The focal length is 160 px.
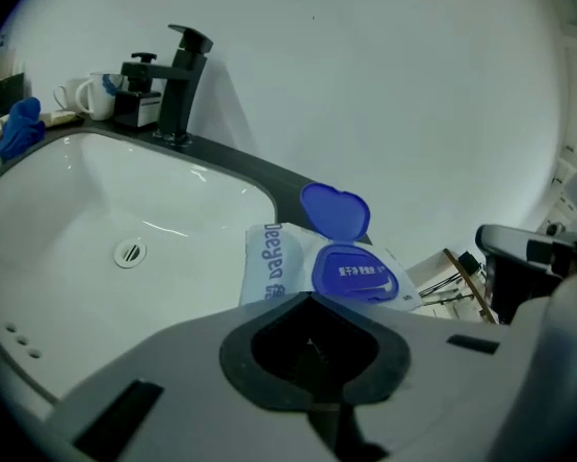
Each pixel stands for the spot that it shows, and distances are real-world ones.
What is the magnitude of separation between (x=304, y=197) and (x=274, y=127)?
0.629 ft

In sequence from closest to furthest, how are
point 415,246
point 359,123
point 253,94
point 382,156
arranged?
1. point 253,94
2. point 359,123
3. point 382,156
4. point 415,246

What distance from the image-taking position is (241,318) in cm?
7.7

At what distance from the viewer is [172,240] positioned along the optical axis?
10.04 inches

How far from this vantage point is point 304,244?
0.479ft

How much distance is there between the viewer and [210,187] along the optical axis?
0.242 meters

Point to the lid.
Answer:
(338, 211)

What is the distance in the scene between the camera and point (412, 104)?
0.727 feet

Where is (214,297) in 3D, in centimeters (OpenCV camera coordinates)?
(-12.3, 11.0, 24.5)

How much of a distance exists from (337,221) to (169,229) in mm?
289

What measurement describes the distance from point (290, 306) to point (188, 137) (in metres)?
0.334

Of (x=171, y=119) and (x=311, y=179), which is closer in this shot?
(x=171, y=119)

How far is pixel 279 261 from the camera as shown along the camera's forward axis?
0.125m

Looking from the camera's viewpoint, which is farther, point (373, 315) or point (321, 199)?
point (321, 199)

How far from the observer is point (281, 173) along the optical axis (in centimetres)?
30.9

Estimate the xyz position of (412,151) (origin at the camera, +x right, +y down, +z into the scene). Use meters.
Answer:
(0.314, -0.202, 0.300)

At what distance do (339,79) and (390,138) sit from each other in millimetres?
178

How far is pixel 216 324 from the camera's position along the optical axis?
0.071 m

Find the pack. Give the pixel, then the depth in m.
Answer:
(278,264), 0.123 m
